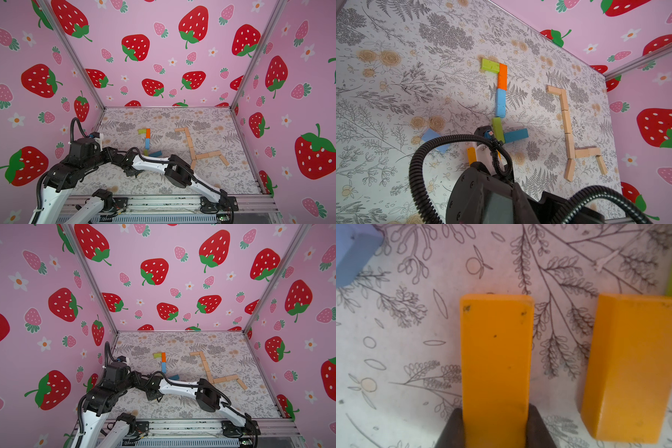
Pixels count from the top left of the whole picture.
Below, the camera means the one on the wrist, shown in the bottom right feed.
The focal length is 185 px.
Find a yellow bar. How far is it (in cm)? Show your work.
Pixel: (496, 352)
Edge pixels: (462, 388), (529, 388)
Size in the image = 529 - 462 = 67 px
Actual size ≈ 2.8 cm
Depth = focal length * actual size / size in the image = 185 * 2.8 / 67 = 7.7 cm
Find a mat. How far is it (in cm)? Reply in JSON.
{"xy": [433, 238], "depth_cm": 8.2}
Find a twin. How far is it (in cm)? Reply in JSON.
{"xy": [632, 367], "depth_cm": 7.4}
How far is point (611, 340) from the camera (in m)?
0.073
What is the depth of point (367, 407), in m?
0.102
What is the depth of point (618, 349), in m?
0.073
